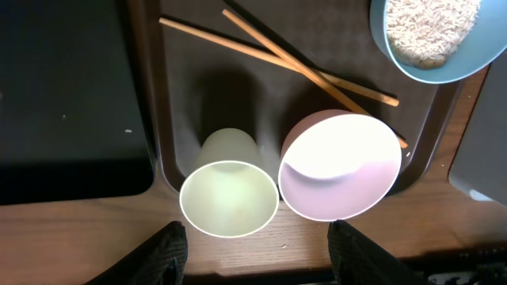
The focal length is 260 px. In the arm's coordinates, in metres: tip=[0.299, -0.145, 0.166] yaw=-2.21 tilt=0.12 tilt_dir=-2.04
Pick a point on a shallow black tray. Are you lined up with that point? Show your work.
Shallow black tray: pixel (219, 89)
Going straight down, the gripper lands at: (234, 102)
Error right in the image ≈ -0.015 m
Error up in the image ≈ 0.013 m
Image right, in the arm's axes = (cos(yaw), sin(yaw)) = (cos(-2.21), sin(-2.21)) = (-0.597, -0.803)
Image up, in the arm's axes = (-sin(yaw), cos(yaw)) = (0.803, -0.597)
Move = error right * image right + error up * image up = -0.015 * (-0.597, -0.803) + 0.013 * (0.803, -0.597) = (0.019, 0.004) m
Target = tip + move = (0.299, -0.145) + (0.019, 0.004) = (0.318, -0.141) m
Length of the move = sqrt(0.019^2 + 0.004^2) = 0.019 m
Lined up (within 0.02 m)? 0.019 < 0.02, so yes
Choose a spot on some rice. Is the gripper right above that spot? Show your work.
Rice: pixel (430, 24)
Going straight down, the gripper lands at: (234, 102)
Error right in the image ≈ 0.172 m
Error up in the image ≈ 0.073 m
Image right, in the arm's axes = (cos(yaw), sin(yaw)) = (cos(-2.21), sin(-2.21)) = (-0.597, -0.803)
Image up, in the arm's axes = (-sin(yaw), cos(yaw)) = (0.803, -0.597)
Move = error right * image right + error up * image up = 0.172 * (-0.597, -0.803) + 0.073 * (0.803, -0.597) = (-0.044, -0.182) m
Target = tip + move = (0.299, -0.145) + (-0.044, -0.182) = (0.255, -0.327) m
Length of the move = sqrt((-0.044)^2 + (-0.182)^2) = 0.187 m
Lined up (within 0.02 m)? 0.187 >= 0.02, so no
